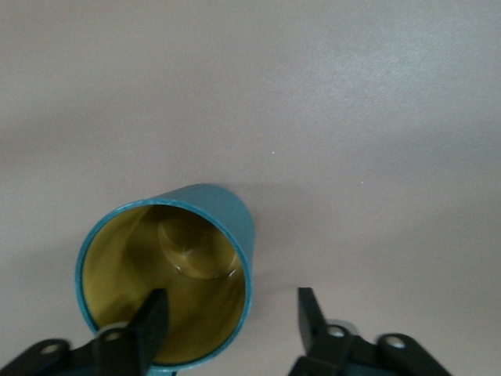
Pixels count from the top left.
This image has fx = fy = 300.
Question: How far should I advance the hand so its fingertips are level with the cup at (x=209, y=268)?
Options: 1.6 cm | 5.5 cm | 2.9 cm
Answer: 5.5 cm

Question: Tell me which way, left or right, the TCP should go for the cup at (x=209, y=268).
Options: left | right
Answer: left

